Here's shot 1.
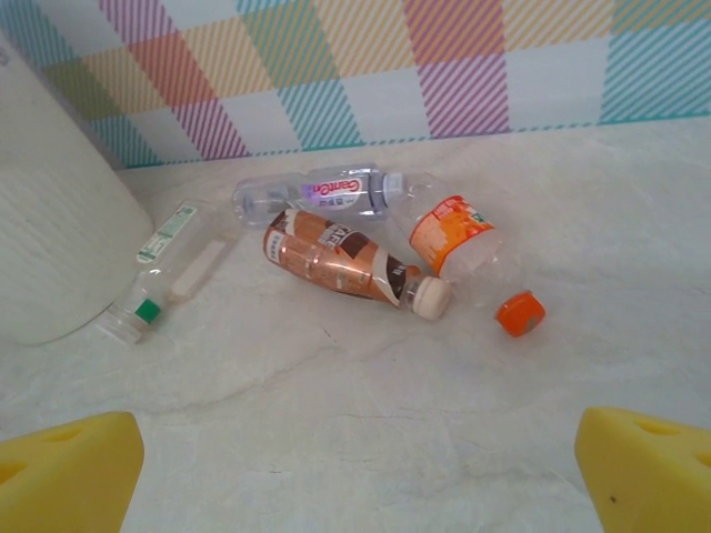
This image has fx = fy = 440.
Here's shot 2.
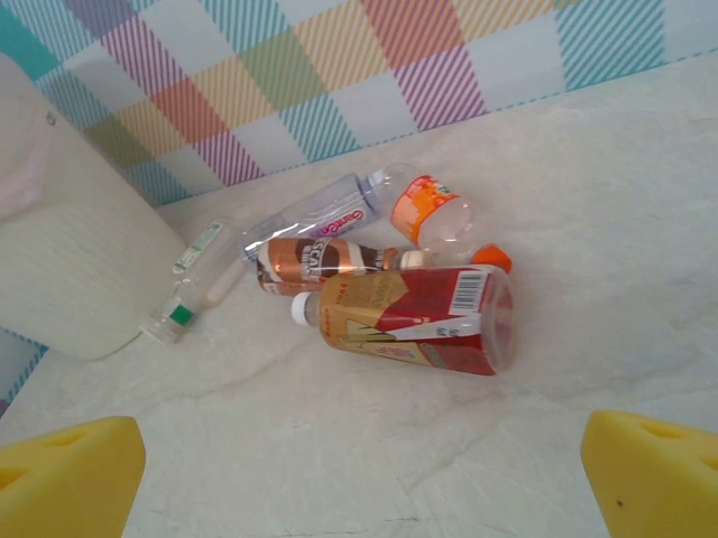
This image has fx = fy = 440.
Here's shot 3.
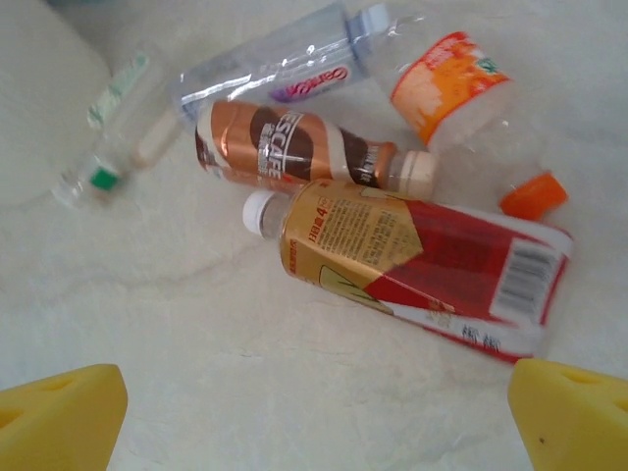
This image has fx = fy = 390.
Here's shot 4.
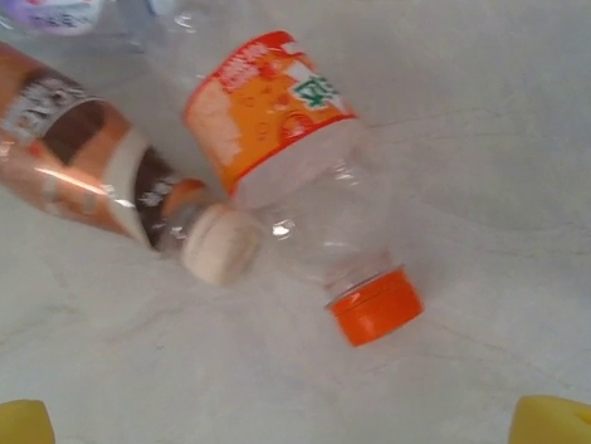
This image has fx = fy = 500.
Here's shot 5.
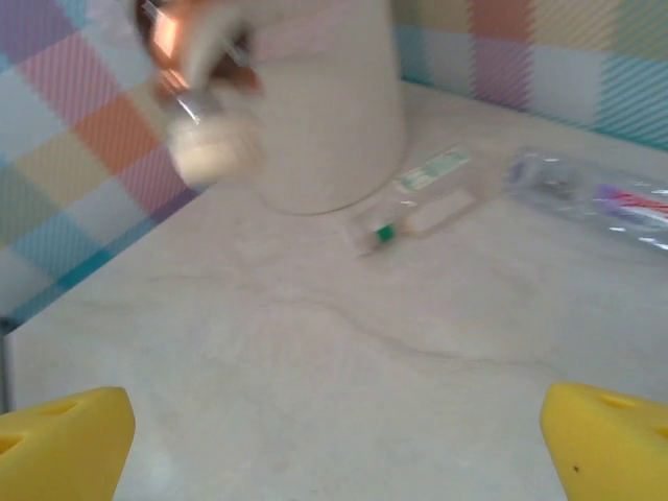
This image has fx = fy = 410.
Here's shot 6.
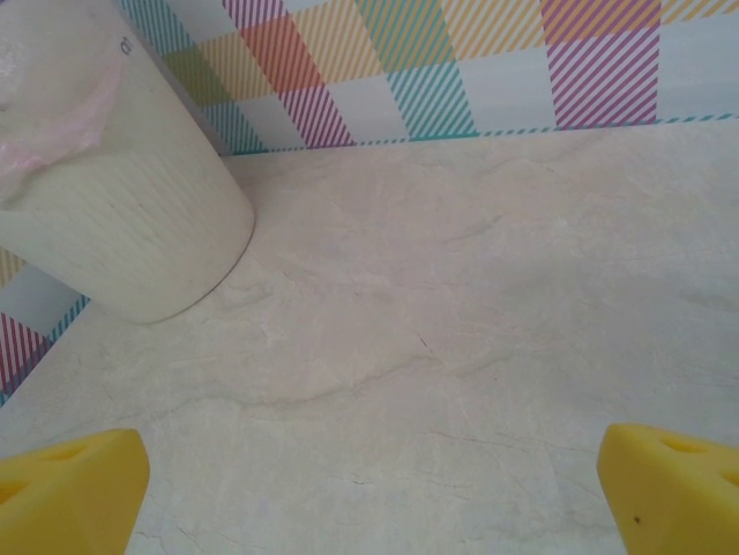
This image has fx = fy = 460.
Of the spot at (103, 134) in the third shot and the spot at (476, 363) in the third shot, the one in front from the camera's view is the spot at (476, 363) in the third shot.
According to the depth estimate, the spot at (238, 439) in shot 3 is 9.9 inches from the camera.
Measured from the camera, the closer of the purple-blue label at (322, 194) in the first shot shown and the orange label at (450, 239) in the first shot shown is the orange label.
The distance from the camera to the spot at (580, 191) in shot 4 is 7.4 inches.
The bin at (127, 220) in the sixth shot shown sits 16.8 inches from the camera.
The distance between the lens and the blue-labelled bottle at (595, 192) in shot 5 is 13.7 inches.
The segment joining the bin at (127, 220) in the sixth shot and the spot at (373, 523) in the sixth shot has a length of 13.5 inches.
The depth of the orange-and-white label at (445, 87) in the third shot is 8.4 inches.
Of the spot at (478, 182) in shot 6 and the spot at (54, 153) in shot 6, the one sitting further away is the spot at (478, 182) in shot 6.
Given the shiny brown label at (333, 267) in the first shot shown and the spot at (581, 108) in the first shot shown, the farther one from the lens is the spot at (581, 108) in the first shot shown.
